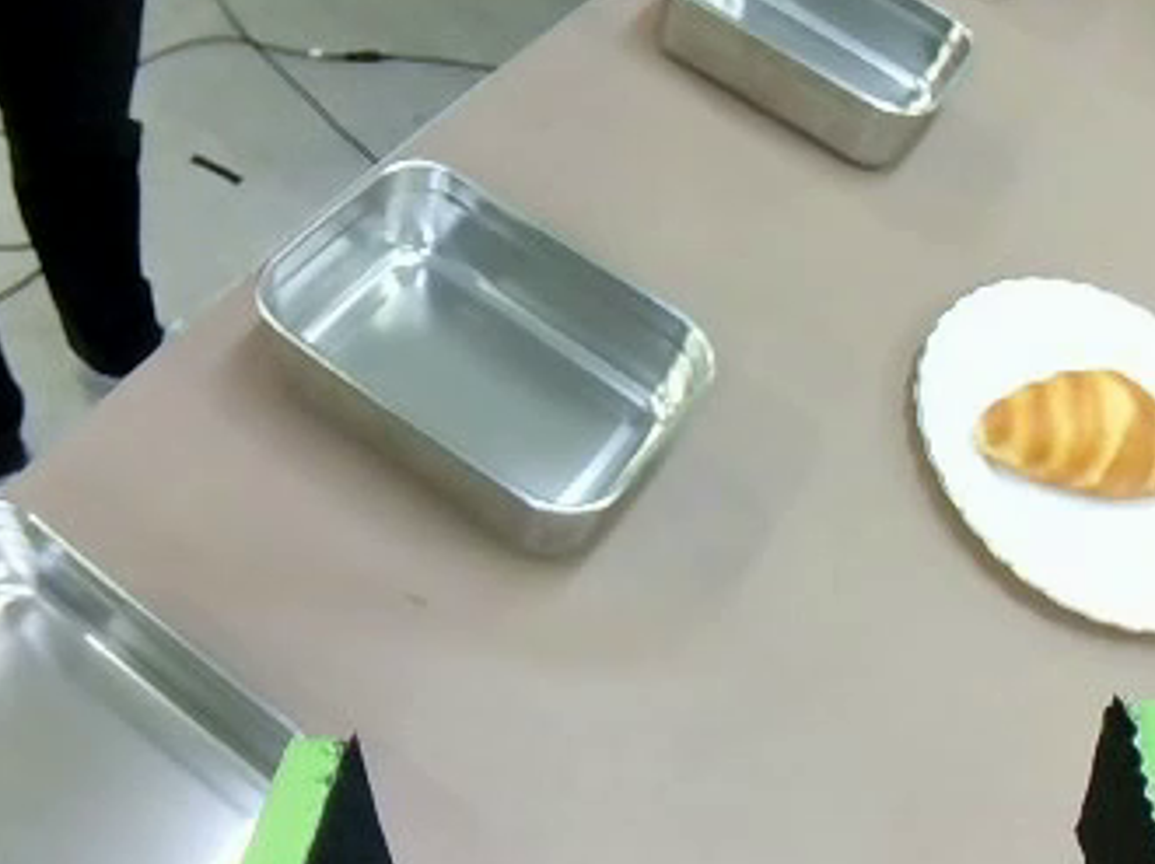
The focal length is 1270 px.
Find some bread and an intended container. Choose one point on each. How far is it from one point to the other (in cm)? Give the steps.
Bread: pixel (1097, 432), depth ≈ 61.1 cm
Intended container: pixel (477, 337), depth ≈ 59.4 cm
Offset across the image ≈ 31.0 cm
Depth offset = 61.1 - 59.4 = 1.7 cm
Total distance = √(offset across the image² + depth offset²) = √(31.0² + 1.7²) = 31.0 cm
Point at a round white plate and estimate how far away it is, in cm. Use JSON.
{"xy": [1111, 585], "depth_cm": 59.7}
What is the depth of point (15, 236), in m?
1.619
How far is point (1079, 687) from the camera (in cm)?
57.2
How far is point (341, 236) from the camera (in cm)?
56.1
